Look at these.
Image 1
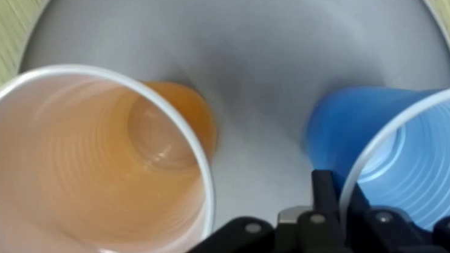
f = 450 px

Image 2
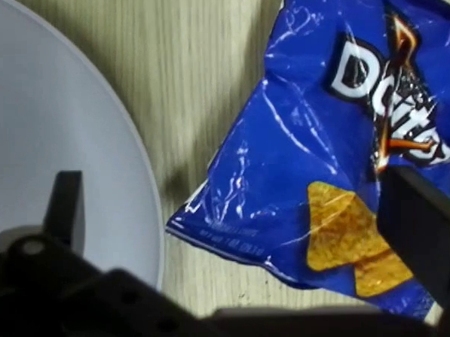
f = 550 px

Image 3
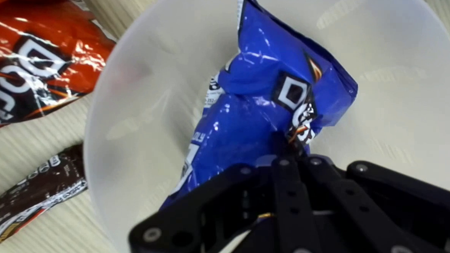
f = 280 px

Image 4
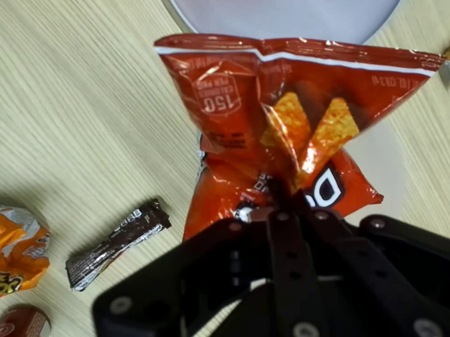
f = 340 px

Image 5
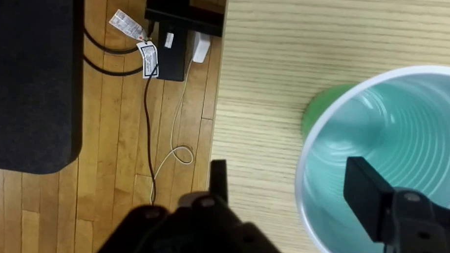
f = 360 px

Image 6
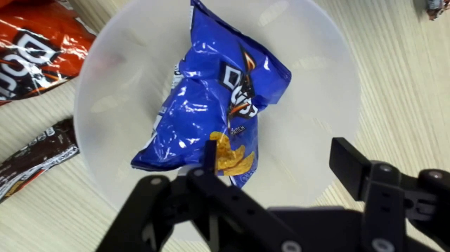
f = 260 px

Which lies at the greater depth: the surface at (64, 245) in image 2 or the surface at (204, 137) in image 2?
the surface at (204, 137) in image 2

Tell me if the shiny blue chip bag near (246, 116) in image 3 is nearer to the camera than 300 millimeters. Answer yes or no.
yes

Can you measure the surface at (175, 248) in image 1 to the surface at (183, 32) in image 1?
131 millimeters

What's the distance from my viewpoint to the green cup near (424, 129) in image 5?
196 millimeters

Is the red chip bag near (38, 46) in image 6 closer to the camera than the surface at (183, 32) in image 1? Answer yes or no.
yes

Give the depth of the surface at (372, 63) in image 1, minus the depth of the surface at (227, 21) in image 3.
60 millimeters

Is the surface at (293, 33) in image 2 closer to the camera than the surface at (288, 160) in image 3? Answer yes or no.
no

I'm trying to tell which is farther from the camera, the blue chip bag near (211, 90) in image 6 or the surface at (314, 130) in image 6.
the surface at (314, 130) in image 6

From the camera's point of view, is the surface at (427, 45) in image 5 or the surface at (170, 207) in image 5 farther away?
the surface at (170, 207) in image 5

